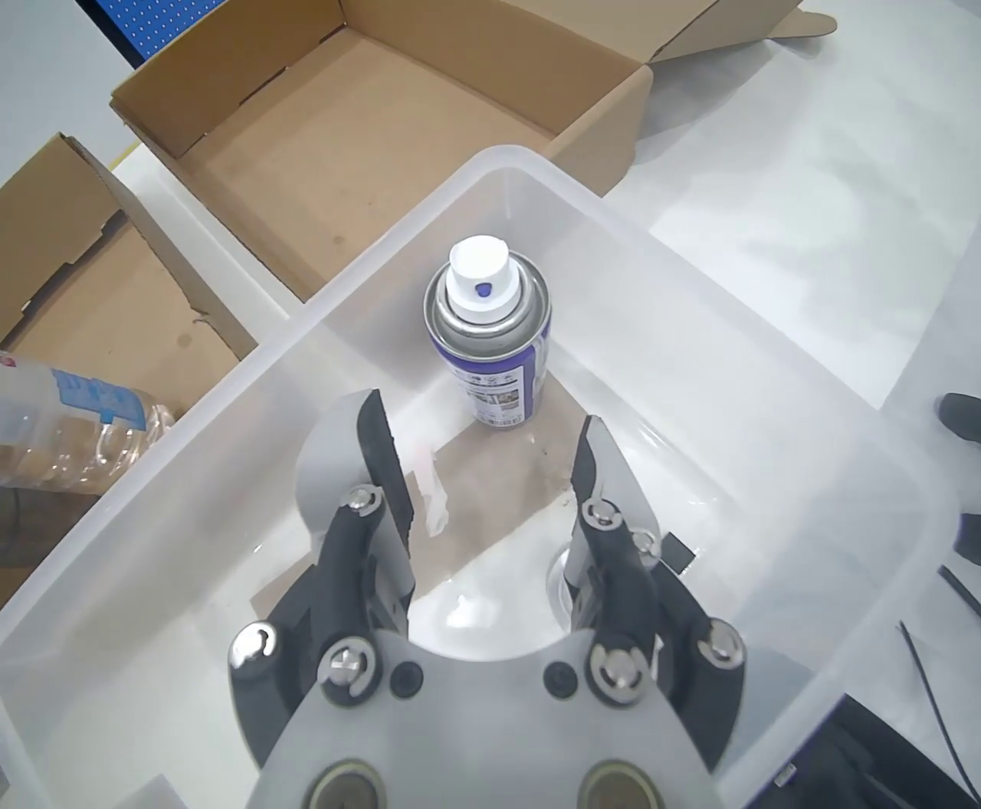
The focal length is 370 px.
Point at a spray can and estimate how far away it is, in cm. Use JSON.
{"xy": [488, 304], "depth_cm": 11.1}
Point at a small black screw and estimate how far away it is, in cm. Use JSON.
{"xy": [560, 678], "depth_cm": 6.1}
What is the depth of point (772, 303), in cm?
21.1
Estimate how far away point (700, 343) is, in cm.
13.3
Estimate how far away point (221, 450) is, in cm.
13.7
